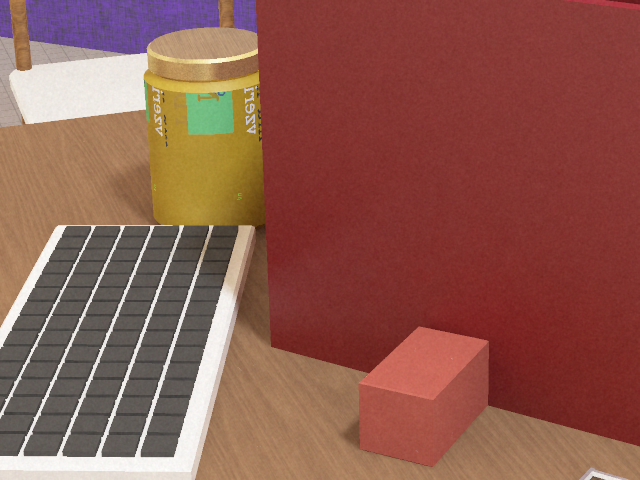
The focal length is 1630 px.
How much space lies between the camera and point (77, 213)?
1113 millimetres

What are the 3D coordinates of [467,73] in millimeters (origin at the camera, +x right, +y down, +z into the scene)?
(71, -80, 787)

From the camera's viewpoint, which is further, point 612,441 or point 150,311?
point 150,311

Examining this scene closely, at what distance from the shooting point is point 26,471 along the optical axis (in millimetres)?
780

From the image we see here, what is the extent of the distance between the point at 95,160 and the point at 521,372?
48.0cm

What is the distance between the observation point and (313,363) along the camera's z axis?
899 millimetres

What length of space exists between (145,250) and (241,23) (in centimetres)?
346.9

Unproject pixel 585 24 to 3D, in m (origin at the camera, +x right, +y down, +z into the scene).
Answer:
(0.121, -0.098, 0.744)

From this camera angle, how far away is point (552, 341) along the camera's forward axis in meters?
0.814

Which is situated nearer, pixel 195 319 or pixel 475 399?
pixel 475 399

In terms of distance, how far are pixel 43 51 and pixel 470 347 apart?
401.0cm

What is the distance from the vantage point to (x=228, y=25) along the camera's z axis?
302.6 cm

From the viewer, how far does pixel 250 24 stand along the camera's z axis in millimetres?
4412

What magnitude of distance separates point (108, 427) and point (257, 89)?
0.299m

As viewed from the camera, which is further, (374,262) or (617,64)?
(374,262)

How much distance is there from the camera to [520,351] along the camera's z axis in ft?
2.713

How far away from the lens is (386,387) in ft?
2.594
